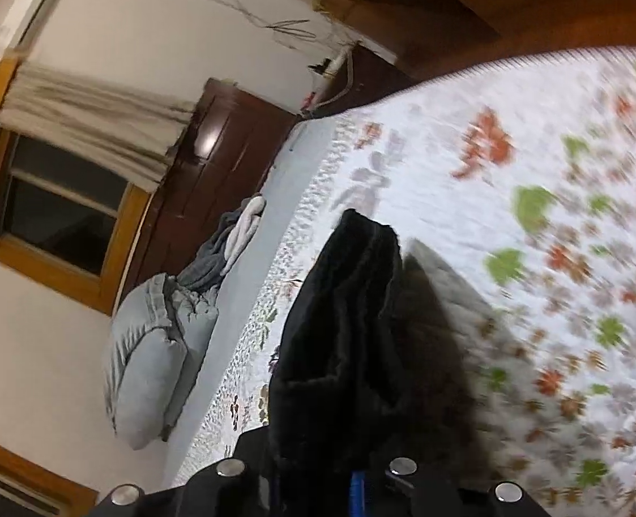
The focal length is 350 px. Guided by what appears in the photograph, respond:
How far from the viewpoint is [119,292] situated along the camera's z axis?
2142 mm

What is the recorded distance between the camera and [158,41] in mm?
1721

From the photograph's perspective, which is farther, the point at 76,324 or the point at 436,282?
the point at 76,324

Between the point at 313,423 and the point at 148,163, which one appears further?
the point at 148,163

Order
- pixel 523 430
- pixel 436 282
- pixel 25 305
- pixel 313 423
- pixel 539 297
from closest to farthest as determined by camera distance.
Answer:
pixel 313 423 < pixel 523 430 < pixel 539 297 < pixel 436 282 < pixel 25 305

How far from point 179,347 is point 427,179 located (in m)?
1.30

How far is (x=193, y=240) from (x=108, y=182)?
77.9cm

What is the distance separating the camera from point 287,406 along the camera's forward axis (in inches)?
3.11

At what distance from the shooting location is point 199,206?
6.529 feet

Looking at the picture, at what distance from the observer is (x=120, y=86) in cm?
170.2

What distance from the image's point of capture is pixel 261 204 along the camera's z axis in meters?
1.43

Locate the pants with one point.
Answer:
[344,334]

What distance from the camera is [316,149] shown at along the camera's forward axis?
0.99 m

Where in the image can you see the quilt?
(627,266)

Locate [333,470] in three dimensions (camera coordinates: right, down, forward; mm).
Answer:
(4, 54, 77)

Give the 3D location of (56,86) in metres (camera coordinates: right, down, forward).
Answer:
(-1.628, -1.180, 1.535)

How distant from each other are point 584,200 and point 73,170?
2632 millimetres

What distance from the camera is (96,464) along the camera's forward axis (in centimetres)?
156.6

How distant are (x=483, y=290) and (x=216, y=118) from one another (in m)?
2.03
